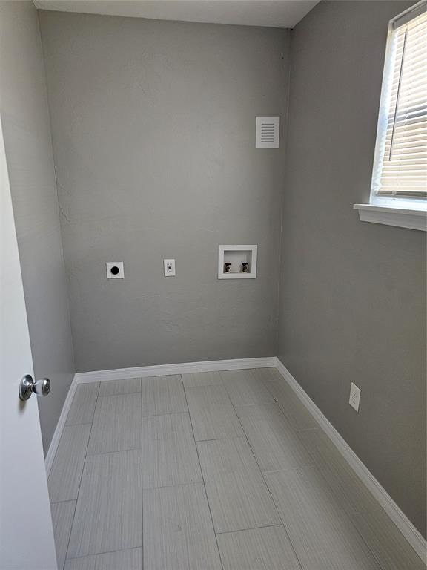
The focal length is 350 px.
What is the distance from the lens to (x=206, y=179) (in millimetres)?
2357

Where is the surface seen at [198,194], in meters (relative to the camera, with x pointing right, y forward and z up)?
(-0.10, 2.37, 0.61)

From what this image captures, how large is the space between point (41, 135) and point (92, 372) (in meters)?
1.57

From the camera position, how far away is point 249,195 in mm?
2445

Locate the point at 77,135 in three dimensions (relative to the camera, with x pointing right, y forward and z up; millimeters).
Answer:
(-829, 2156, 911)

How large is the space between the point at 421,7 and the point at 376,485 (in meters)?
1.91

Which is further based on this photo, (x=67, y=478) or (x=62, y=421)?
(x=62, y=421)

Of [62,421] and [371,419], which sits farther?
[62,421]

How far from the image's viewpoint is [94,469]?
176 centimetres

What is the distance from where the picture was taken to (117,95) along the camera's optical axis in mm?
2143

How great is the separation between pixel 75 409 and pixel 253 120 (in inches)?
86.2

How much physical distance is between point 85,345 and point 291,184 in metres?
1.79

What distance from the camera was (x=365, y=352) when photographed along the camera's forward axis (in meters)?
1.65

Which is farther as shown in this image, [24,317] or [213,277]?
[213,277]

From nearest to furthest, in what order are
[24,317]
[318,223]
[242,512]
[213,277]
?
1. [24,317]
2. [242,512]
3. [318,223]
4. [213,277]

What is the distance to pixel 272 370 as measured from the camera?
273 cm

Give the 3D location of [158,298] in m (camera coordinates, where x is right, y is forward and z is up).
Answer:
(-0.39, 2.50, -0.10)

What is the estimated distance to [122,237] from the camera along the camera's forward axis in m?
2.35

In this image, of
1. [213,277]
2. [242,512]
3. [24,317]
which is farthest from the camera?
[213,277]

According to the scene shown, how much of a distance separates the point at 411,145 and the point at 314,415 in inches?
61.3

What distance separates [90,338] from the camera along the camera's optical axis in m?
2.47

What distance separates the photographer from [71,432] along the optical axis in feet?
6.66

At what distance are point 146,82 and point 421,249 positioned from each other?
182 cm
